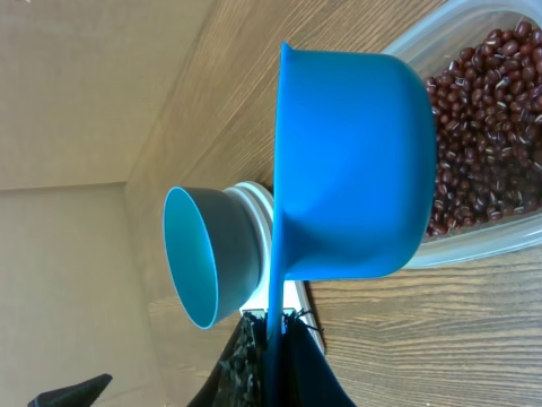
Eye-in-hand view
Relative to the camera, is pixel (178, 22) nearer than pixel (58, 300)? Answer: yep
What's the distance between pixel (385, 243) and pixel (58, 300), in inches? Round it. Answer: about 45 inches
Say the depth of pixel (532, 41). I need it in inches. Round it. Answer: about 6 inches
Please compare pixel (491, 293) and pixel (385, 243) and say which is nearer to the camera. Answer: pixel (385, 243)
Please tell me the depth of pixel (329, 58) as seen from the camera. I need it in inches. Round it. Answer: about 4 inches
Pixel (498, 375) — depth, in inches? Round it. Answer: about 9 inches
